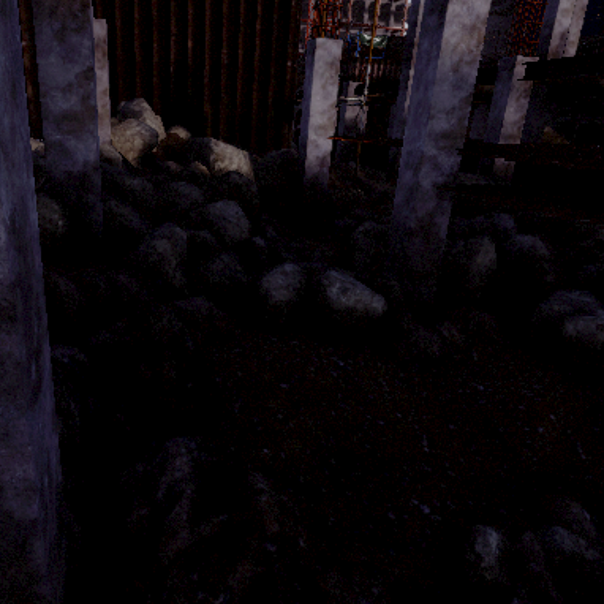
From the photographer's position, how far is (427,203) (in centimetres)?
765

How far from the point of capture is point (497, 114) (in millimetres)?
13431

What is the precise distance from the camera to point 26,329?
1771 mm

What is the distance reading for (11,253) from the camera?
1.59 metres

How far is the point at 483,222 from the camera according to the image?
1162 centimetres

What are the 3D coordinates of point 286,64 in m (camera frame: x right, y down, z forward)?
(-0.55, -7.20, 15.53)

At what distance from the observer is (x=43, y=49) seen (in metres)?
5.44

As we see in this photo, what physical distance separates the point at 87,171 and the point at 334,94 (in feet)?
23.7

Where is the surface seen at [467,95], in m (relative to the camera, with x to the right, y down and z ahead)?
(2.19, -2.80, 7.28)

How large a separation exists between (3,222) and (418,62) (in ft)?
23.5

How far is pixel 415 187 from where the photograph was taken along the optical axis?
757 centimetres

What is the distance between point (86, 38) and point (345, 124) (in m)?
17.8

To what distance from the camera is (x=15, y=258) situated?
5.36ft

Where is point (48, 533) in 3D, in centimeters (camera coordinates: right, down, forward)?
(-112, 102, 208)

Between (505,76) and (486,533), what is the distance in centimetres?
1239

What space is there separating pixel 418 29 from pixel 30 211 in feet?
57.9

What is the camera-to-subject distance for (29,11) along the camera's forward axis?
13.0 meters
